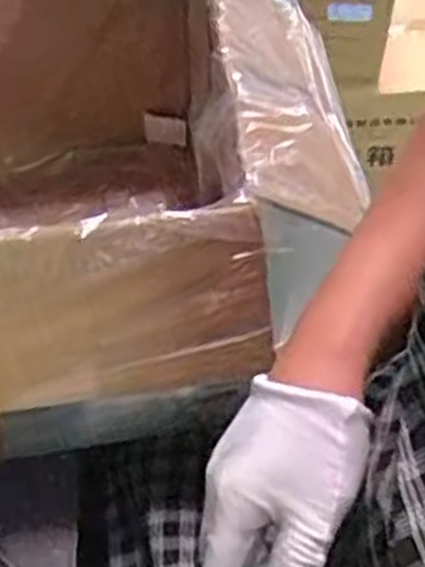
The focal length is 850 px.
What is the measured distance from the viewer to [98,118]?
2.629 feet

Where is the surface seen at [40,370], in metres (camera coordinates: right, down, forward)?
(-0.113, 0.057, 0.567)

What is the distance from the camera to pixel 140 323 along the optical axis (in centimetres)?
55.8

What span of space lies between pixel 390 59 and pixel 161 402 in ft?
2.695

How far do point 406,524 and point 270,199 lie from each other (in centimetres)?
25.4

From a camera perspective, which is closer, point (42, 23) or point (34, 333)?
point (34, 333)

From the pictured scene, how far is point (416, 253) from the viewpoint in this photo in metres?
0.444

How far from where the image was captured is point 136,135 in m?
0.831

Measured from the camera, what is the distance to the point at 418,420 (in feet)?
1.206

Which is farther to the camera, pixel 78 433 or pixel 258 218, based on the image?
pixel 78 433

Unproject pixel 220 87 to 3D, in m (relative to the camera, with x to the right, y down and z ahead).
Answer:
(0.006, -0.140, 0.598)

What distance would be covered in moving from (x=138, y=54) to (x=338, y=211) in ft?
0.899

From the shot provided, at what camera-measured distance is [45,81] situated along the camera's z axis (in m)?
0.748

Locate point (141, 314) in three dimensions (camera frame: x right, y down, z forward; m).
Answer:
(-0.046, 0.020, 0.555)

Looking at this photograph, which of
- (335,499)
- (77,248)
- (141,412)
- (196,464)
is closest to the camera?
(335,499)

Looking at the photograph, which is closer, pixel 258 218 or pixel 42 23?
pixel 258 218

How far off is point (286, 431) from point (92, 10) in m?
0.425

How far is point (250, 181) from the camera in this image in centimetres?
54.6

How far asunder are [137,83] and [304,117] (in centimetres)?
24.8

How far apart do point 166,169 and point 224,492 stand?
456 millimetres

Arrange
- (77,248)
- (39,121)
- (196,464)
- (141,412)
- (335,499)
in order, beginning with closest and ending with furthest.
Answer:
(335,499) → (77,248) → (141,412) → (196,464) → (39,121)

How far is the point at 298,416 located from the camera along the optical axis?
1.363ft

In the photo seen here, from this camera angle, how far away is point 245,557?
0.418 m
